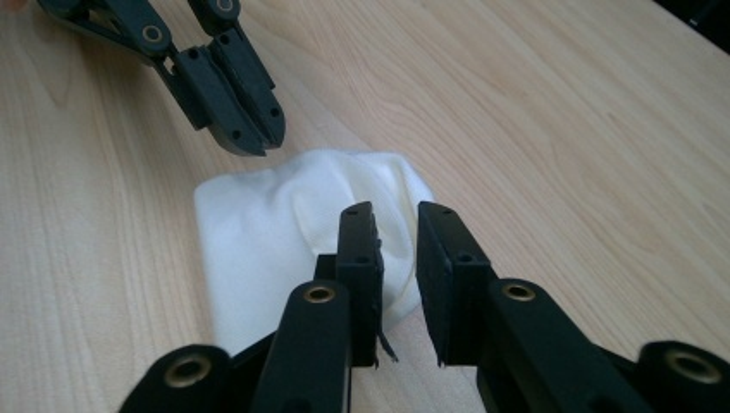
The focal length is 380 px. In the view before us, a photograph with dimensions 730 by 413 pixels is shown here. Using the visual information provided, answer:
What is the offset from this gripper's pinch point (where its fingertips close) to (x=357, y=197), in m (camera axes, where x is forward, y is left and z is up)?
(0.009, 0.011, 0.009)

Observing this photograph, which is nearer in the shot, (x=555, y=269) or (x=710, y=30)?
(x=555, y=269)

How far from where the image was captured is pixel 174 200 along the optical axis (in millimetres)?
159

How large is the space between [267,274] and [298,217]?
0.79 inches

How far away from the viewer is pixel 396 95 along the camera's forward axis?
0.718 feet

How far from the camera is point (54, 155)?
159 millimetres

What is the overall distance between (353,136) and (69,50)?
153 millimetres

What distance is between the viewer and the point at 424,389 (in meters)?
0.14

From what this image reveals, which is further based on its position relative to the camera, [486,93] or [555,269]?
[486,93]

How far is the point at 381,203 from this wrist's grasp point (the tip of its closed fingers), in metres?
0.009

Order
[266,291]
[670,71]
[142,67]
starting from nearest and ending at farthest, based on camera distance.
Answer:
[266,291] → [142,67] → [670,71]

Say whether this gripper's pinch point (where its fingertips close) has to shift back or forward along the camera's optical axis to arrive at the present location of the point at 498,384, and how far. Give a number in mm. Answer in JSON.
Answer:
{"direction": "back", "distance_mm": 48}

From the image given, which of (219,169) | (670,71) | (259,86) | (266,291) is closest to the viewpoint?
(266,291)

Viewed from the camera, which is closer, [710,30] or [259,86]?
[259,86]

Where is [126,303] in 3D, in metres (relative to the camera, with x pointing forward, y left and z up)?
(0.134, 0.086, -0.035)

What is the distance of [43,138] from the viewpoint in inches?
6.41

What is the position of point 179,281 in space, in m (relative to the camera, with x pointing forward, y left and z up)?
(0.141, 0.070, -0.029)

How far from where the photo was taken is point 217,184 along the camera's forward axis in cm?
15.2

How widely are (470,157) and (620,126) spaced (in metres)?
0.12

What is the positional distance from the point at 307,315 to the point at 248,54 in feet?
0.32

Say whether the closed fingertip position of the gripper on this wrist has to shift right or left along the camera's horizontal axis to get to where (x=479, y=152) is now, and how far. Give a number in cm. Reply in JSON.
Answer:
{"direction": "right", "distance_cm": 5.5}

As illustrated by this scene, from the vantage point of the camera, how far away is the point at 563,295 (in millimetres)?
168

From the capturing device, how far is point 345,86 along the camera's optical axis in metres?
0.21

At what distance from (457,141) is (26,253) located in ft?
0.65

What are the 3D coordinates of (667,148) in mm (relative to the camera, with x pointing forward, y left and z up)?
(238, -194, 37)

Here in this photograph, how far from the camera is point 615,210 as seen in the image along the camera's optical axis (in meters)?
0.20

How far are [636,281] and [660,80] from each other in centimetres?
19.0
